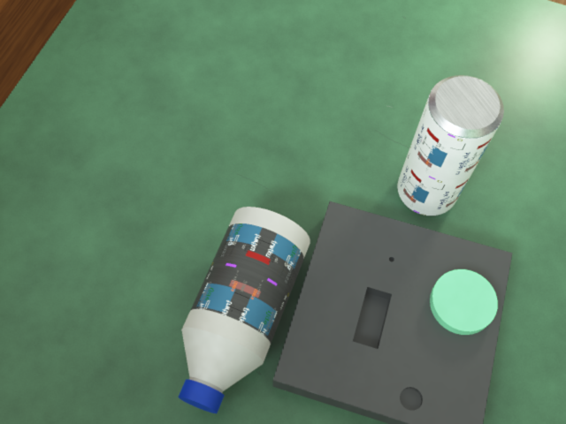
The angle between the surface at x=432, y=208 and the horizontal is 90°.
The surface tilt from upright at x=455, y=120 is 89°.
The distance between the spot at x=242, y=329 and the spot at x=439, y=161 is 18.9 centimetres.
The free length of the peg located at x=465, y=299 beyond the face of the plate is 1.0 centimetres.
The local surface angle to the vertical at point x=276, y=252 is 63°.
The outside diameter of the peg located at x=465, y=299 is 4.9 centimetres.
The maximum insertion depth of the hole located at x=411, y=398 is 0.5 centimetres.
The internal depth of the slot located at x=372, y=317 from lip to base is 1.4 centimetres.
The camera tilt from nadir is 26°.
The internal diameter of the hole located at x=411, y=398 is 1.7 centimetres.
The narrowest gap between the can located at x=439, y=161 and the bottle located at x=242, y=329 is 9.7 centimetres.
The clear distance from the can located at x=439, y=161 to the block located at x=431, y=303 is 2.2 centimetres.
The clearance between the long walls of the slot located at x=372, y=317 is 2.0 centimetres.
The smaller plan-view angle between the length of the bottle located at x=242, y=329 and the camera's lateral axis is 69°.
